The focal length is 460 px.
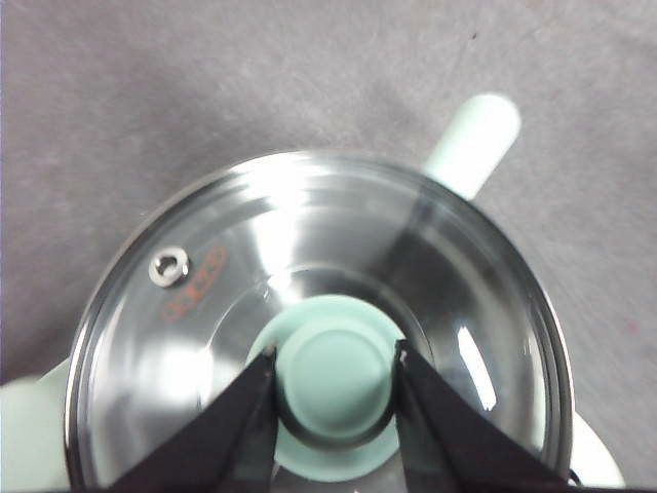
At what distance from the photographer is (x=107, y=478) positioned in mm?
143

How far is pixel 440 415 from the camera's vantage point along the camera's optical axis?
3.35 inches

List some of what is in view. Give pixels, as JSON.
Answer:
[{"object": "glass lid", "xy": [308, 258]}]

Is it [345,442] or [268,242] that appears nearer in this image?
[345,442]

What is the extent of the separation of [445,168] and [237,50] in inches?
9.26

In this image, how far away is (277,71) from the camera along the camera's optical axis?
14.73 inches

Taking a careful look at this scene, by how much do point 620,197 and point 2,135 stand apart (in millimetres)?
463

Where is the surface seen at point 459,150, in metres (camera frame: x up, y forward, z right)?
(0.047, 0.227, 0.060)

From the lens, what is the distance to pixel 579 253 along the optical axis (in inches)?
13.47

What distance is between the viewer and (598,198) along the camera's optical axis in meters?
0.357

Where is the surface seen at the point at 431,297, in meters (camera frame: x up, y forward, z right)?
(-0.019, 0.174, 0.036)

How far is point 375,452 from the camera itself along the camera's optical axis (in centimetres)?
11.5

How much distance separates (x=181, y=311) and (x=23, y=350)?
0.201 metres

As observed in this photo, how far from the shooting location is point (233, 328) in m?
0.172

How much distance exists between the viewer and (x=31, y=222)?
0.322m

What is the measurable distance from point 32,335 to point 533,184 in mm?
365

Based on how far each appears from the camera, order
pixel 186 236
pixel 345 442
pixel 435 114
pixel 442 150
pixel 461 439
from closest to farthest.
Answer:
1. pixel 461 439
2. pixel 345 442
3. pixel 186 236
4. pixel 442 150
5. pixel 435 114

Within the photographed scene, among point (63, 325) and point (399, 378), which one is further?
point (63, 325)
